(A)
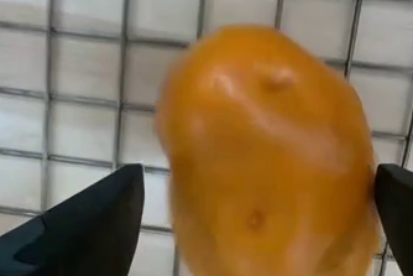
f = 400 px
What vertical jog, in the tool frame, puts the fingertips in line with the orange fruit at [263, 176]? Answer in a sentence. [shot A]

Go 0.5 cm up.

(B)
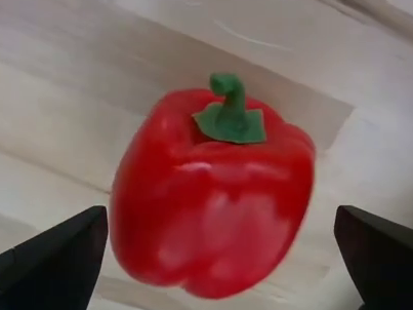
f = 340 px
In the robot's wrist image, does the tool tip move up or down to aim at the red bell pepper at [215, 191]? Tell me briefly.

Needs to go up.

